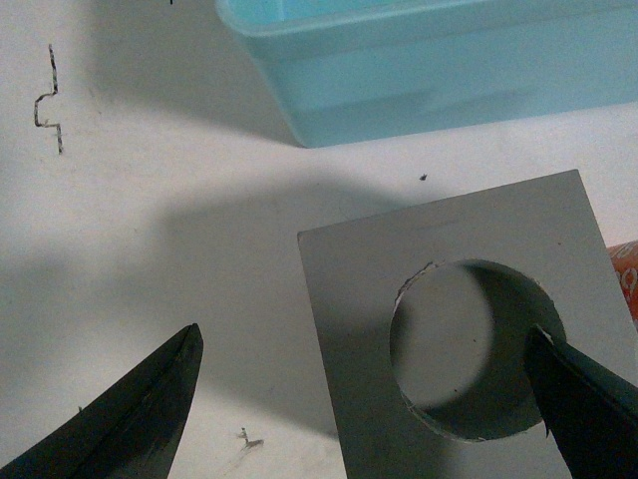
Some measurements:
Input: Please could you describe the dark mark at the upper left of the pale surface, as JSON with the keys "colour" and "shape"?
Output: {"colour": "black", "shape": "thin, jagged line"}
Input: Of pixel column 497, row 397 and pixel column 32, row 194, which is a longer way from the camera?
Output: pixel column 32, row 194
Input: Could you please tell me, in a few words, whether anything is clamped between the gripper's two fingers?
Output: No, nothing is clamped
Input: What is the distance between the camera and the spot at pixel column 349, row 289? [mm] Just the number.
Output: 119
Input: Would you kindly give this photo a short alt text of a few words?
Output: Gripper above a holed grey block and blue container
Input: How far is it from pixel column 497, row 397 over to the spot at pixel column 349, row 289? [mm] Just the number.
Output: 55
